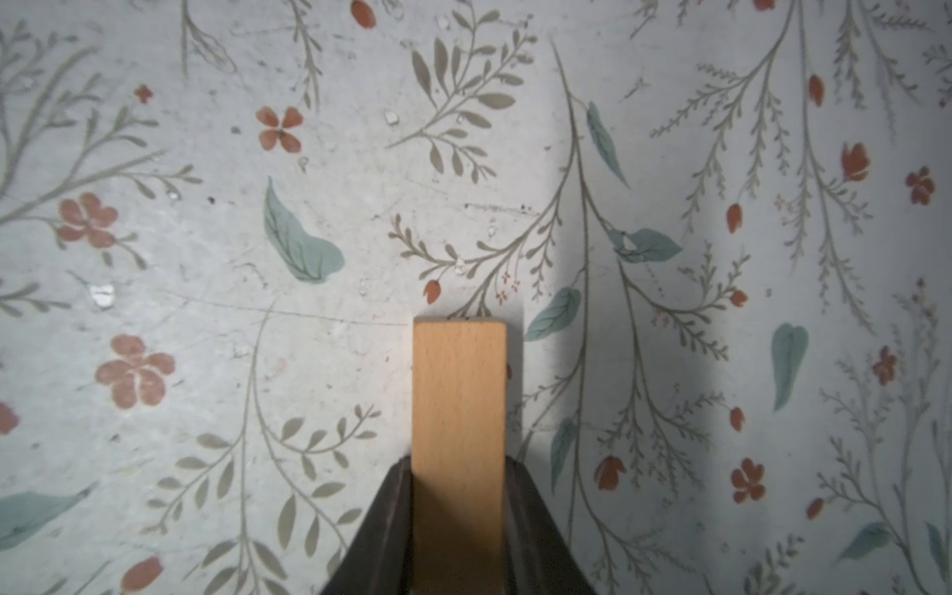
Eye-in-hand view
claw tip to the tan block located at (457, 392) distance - 2.8 cm
